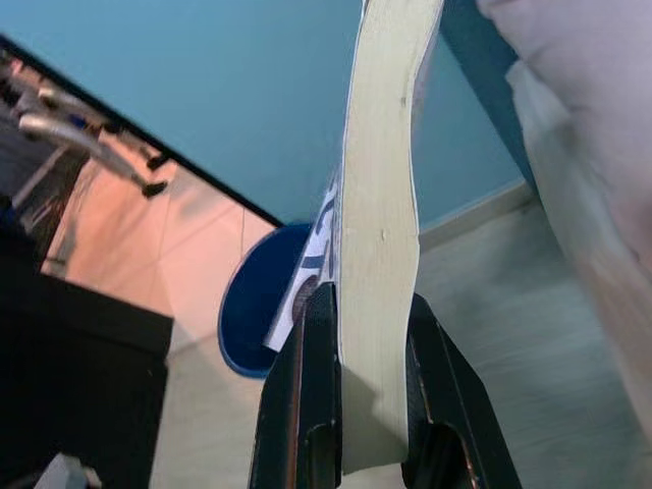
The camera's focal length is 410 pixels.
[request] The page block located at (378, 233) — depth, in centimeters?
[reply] 7.4 centimeters
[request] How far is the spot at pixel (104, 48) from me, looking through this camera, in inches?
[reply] 22.9 inches
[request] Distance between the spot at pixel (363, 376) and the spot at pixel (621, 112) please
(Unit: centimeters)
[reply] 24.6 centimeters
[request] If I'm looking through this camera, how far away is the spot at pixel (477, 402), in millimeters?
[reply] 67 millimeters
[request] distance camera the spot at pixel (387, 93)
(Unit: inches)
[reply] 3.0 inches
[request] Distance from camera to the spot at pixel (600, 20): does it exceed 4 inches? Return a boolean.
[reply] true
